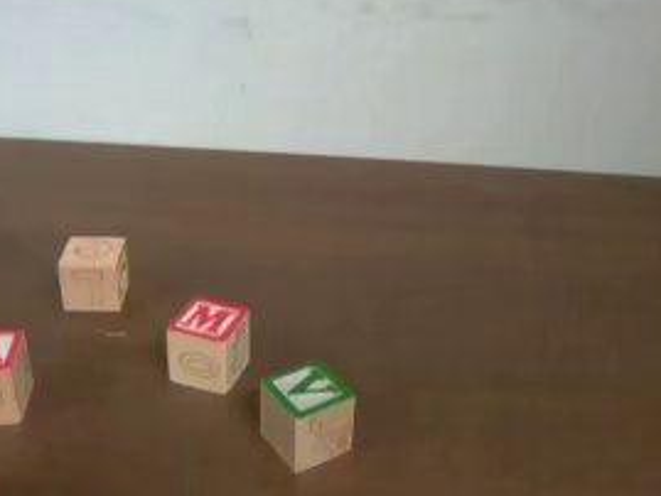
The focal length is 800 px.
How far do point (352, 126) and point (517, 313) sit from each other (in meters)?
0.24

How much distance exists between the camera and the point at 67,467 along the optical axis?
0.33 m

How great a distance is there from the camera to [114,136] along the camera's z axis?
0.64 metres

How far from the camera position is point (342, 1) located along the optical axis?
582 mm

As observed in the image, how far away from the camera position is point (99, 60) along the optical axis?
1.995ft

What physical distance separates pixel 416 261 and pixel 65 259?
0.21 m

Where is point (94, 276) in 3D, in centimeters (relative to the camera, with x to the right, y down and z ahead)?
(-12.5, 1.5, 42.0)

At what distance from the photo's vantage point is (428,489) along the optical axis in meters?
0.33

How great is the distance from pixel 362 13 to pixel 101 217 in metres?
0.24

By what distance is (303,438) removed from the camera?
328 mm

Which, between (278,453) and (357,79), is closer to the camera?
(278,453)

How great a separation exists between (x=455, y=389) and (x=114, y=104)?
1.239 ft

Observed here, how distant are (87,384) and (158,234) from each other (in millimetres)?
151

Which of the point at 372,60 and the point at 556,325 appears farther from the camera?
the point at 372,60

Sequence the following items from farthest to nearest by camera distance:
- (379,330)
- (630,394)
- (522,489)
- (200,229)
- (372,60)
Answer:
(372,60) → (200,229) → (379,330) → (630,394) → (522,489)

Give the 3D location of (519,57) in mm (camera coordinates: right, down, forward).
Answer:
(141, -143, 598)

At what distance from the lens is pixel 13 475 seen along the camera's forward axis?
1.071 ft

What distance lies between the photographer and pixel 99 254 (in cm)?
42.4

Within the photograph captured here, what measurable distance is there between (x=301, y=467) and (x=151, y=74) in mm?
380

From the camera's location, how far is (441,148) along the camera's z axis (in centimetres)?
63.6

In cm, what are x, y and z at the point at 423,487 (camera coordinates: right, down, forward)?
(3.9, 10.0, 33.3)

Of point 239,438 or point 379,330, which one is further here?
point 379,330

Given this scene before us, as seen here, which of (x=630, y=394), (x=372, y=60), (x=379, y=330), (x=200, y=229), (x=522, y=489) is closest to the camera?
(x=522, y=489)
